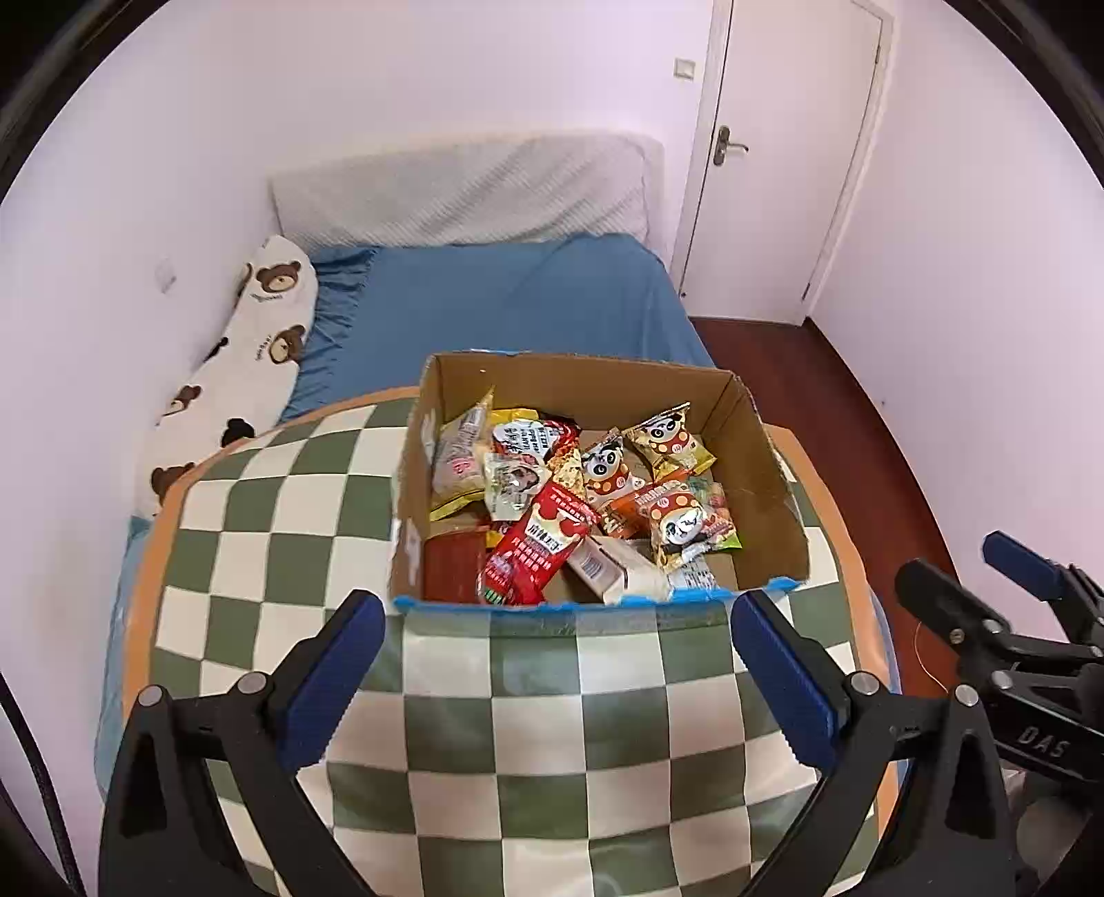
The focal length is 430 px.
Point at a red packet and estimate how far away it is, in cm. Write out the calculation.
Pixel: (546, 538)
Endpoints: (506, 532), (560, 569)
Apparent size = √((560 − 506)² + (569 − 532)²) = 65 px
True size ≈ 5.8 cm
Distance from the camera = focal length × true size ÷ apparent size = 430 × 5.8 ÷ 65 = 38.4 cm
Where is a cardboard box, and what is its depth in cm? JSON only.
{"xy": [773, 476], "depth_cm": 37.8}
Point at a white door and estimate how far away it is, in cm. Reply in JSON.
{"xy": [780, 152], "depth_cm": 125.9}
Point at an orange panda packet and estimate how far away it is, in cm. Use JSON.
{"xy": [680, 517], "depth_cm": 36.9}
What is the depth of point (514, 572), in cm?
36.5
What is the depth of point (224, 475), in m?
0.413
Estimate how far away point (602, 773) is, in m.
0.304
